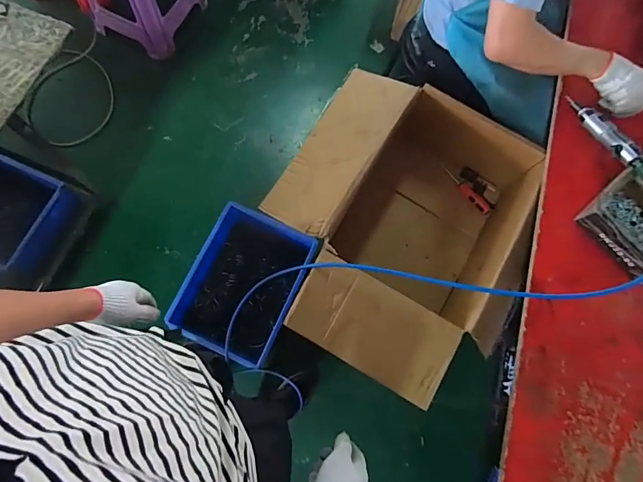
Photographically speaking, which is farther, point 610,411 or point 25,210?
point 25,210

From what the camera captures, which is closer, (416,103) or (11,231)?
(416,103)

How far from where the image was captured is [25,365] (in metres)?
0.295

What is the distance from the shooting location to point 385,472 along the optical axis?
1.399 metres

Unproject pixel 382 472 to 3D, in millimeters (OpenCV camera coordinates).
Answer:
(195, 762, 1399)

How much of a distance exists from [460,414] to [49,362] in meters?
1.292

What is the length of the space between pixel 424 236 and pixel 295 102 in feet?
2.791

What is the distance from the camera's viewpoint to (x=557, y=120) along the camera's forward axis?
3.096ft

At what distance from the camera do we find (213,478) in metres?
0.372

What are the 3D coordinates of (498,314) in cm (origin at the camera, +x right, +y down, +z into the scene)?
(40.6, 16.6, 97.6)

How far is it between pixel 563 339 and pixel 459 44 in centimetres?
69.1

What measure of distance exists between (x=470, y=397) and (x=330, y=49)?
1467 mm

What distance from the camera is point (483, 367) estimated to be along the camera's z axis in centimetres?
137.9

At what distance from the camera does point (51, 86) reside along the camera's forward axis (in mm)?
1546

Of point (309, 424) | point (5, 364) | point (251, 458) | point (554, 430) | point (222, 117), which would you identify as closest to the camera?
point (5, 364)

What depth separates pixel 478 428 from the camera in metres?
1.320

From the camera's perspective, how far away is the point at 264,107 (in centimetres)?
165.8

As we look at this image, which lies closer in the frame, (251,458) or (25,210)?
(251,458)

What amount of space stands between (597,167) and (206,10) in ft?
5.418

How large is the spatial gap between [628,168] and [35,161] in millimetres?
1777

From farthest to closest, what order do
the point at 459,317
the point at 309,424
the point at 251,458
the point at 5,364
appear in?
the point at 309,424 > the point at 459,317 > the point at 251,458 > the point at 5,364

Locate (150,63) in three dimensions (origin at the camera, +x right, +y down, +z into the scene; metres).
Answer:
(-0.732, -0.759, 1.653)

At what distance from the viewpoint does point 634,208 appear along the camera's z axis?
2.753 ft
